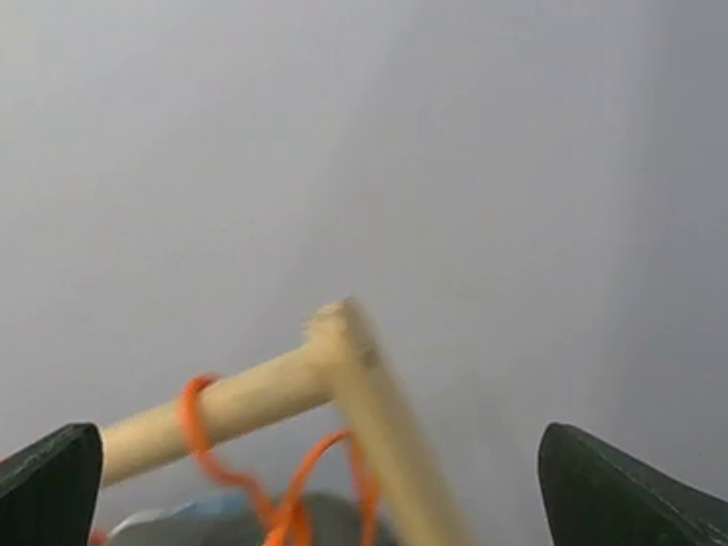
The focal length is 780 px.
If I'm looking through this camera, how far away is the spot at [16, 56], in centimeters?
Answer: Approximately 59.5 cm
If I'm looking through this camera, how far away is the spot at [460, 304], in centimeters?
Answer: Approximately 62.1 cm
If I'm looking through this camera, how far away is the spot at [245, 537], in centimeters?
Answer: Approximately 42.0 cm
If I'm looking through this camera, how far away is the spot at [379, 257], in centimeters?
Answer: Approximately 61.5 cm
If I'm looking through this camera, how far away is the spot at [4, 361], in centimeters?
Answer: Approximately 67.9 cm
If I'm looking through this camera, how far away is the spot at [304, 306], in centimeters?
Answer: Approximately 63.1 cm
